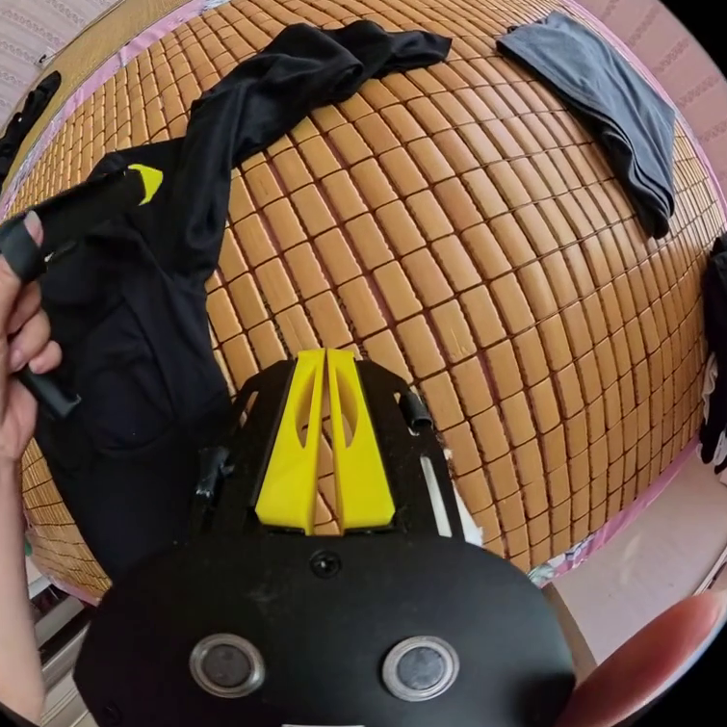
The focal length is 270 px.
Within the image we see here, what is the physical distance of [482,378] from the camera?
148mm

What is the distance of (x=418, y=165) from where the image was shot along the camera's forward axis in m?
0.136

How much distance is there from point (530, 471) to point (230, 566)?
17.9 cm

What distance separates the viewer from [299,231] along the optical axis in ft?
0.468

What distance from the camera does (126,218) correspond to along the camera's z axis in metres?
0.129

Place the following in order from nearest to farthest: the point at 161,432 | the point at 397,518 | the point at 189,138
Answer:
the point at 397,518 → the point at 189,138 → the point at 161,432

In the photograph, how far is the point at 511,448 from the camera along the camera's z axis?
15.3 centimetres

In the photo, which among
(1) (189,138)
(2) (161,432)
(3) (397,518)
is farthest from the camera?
(2) (161,432)

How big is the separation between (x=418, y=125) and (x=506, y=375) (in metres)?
0.163

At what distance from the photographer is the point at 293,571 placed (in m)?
0.043

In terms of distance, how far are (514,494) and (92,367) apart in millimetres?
318

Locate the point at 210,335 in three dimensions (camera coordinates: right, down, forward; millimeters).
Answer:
(-95, -17, 149)

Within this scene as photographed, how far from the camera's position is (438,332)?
146 millimetres

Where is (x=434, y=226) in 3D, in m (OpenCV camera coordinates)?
(0.042, -0.076, 0.140)

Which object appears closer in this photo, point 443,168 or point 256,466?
point 256,466

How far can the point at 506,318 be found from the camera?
0.472ft

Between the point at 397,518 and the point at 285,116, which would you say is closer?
the point at 397,518

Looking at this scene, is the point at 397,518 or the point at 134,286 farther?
the point at 134,286

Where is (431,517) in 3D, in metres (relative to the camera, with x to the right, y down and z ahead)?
(0.018, 0.038, 0.060)

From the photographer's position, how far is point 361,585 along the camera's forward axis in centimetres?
4.2

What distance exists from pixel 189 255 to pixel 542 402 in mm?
228

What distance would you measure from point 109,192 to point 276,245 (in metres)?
0.162

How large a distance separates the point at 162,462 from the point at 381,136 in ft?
0.888
